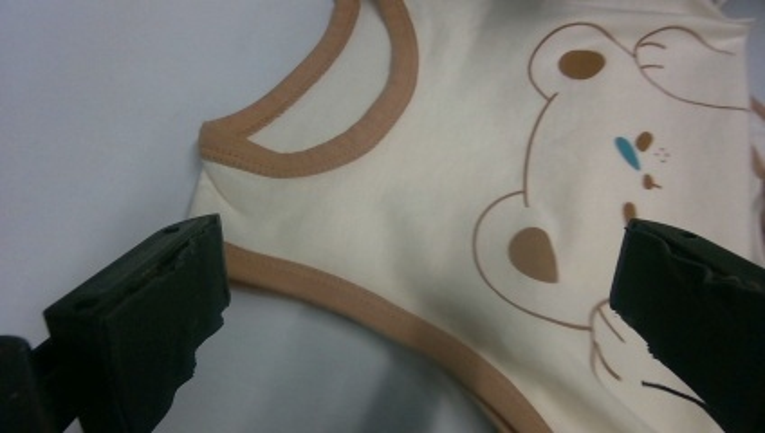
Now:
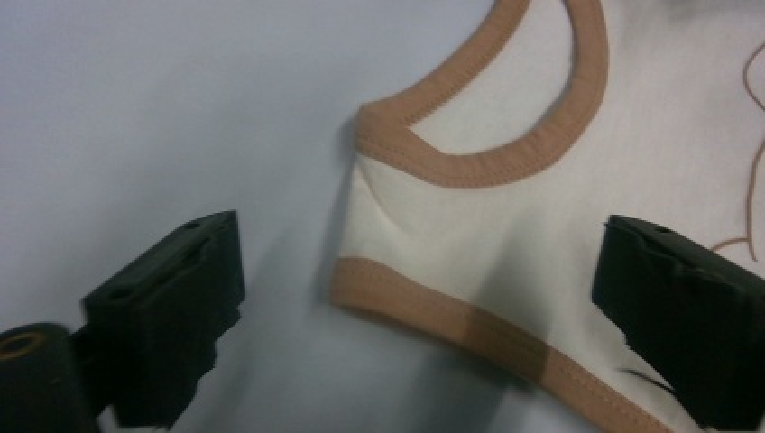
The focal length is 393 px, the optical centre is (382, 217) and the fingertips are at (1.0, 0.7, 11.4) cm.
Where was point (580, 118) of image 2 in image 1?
[390, 114]
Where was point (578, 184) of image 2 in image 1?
[389, 165]
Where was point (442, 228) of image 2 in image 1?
[274, 209]
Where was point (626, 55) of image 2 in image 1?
[434, 61]
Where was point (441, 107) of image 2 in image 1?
[278, 117]
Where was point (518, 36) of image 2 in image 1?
[344, 56]
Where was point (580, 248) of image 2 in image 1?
[390, 213]
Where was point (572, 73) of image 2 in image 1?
[389, 79]
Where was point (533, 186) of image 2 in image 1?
[351, 170]
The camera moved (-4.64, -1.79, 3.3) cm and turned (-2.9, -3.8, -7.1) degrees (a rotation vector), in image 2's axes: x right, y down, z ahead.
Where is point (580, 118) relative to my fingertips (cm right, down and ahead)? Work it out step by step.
Match in image 1: (390, 114)
Lens distortion: small
Without the rotation = (390, 114) rotated by (2.9, 3.8, 7.1) degrees = (431, 95)
Disparity in x = 431 - 580 = -149 px
Pixels from centre = 431 - 382 = 49 px
Depth = (focal length * move right - pixels from centre * move ahead) / disparity = (393 * (-4.64) - 49 * 3.3) / (-149) = (-1823.52 - 161.7) / (-149) = -1985.22 / (-149) = 13.3 cm
Right of the camera = (x - centre x) * depth / focal length = (580 - 382) * 13.3 / 393 = 6.7 cm
Down from the camera = (y - centre y) * depth / focal length = (118 - 217) * 13.3 / 393 = -3.4 cm
Offset = (right, down, depth) - fingertips = (6.7, -3.4, 13.3) - (1.0, 0.7, 11.4) = (5.7, -4.1, 1.9) cm
Between the fingers? no
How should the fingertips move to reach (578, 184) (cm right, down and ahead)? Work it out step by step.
Match in image 1: (389, 165)
Lens distortion: small
Without the rotation = (389, 165) rotated by (2.9, 3.8, 7.1) degrees = (423, 147)
Disparity in x = 423 - 578 = -155 px
Pixels from centre = 423 - 382 = 41 px
Depth = (focal length * move right - pixels from centre * move ahead) / disparity = (393 * (-4.64) - 41 * 3.3) / (-155) = (-1823.52 - 135.3) / (-155) = -1958.82 / (-155) = 12.6 cm
Right of the camera = (x - centre x) * depth / focal length = (578 - 382) * 12.6 / 393 = 6.3 cm
Down from the camera = (y - centre y) * depth / focal length = (184 - 217) * 12.6 / 393 = -1.1 cm
Offset = (right, down, depth) - fingertips = (6.3, -1.1, 12.6) - (1.0, 0.7, 11.4) = (5.3, -1.8, 1.2) cm
Between the fingers? no
